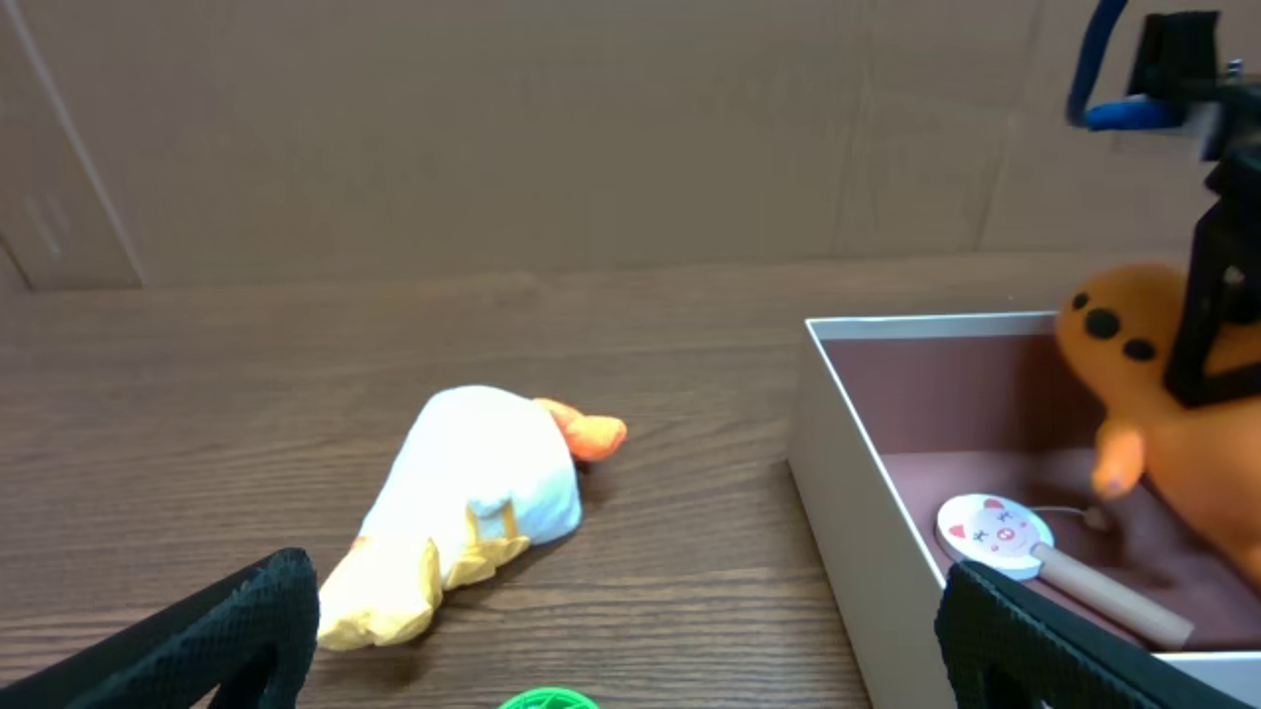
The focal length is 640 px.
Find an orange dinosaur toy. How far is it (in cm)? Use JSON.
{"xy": [1193, 446], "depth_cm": 25.3}
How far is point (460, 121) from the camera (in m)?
0.536
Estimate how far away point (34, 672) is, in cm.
26.8
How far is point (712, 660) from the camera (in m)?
0.266
